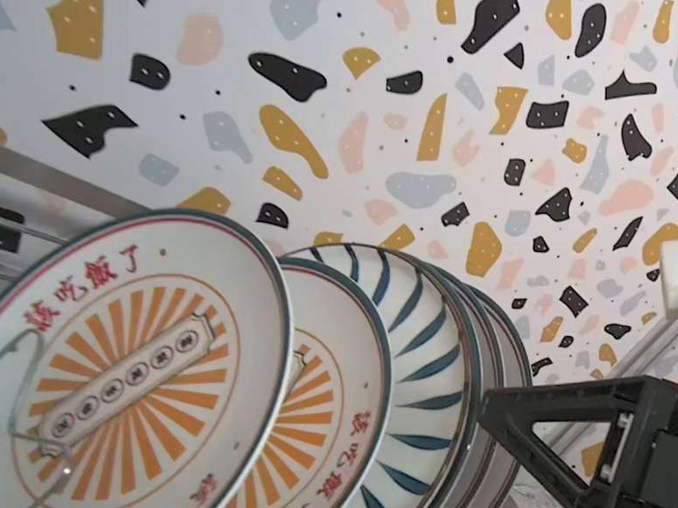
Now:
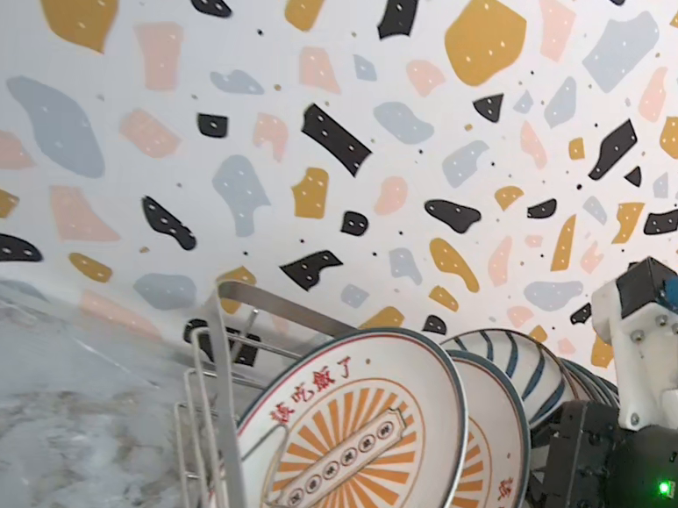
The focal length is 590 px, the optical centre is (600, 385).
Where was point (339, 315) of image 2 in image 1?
[137, 195]
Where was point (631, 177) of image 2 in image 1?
[513, 56]
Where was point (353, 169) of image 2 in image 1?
out of view
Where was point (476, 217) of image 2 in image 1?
[320, 82]
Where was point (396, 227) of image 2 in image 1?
[210, 84]
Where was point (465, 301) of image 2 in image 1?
[311, 189]
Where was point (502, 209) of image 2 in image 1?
[353, 76]
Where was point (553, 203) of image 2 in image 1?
[418, 77]
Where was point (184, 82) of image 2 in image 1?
out of view
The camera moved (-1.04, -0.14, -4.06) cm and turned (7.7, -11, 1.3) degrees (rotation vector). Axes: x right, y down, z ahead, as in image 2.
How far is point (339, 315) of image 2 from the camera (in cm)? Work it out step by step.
Same point in image 1: (137, 195)
Lens distortion: small, but non-square pixels can throw off triangulation
Depth ≈ 54.5 cm
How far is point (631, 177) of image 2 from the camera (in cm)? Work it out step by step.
Same point in image 1: (513, 56)
Lens distortion: small, but non-square pixels can throw off triangulation
Depth ≈ 59.0 cm
